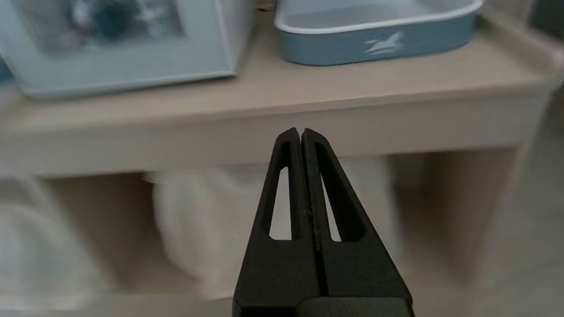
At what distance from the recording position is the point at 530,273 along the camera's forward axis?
1.175m

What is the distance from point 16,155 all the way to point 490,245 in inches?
34.50

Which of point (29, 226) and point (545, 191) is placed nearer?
point (29, 226)

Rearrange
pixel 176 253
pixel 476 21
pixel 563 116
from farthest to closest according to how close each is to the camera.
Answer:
pixel 563 116 > pixel 176 253 > pixel 476 21

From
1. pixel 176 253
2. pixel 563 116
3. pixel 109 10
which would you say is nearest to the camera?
pixel 109 10

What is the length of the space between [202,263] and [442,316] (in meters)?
0.587

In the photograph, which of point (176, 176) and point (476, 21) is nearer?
point (476, 21)

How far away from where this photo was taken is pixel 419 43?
0.524 meters

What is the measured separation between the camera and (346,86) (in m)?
0.483

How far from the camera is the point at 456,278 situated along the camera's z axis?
758 millimetres

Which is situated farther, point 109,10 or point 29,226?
point 29,226

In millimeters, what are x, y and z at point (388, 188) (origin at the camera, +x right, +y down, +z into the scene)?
(231, 65, 731)

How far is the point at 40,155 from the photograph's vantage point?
54.6 centimetres

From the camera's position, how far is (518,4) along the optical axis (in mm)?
1050

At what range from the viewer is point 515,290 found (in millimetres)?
1134

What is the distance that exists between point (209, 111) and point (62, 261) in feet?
2.241

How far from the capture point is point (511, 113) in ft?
1.518

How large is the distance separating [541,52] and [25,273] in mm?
1161

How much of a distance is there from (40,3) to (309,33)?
16.14 inches

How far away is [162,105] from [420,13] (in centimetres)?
57.4

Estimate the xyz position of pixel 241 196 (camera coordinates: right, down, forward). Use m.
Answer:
(-0.090, 0.080, 0.711)

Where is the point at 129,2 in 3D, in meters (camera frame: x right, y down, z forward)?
(-0.225, -0.230, 0.475)

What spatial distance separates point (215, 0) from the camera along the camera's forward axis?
0.465m
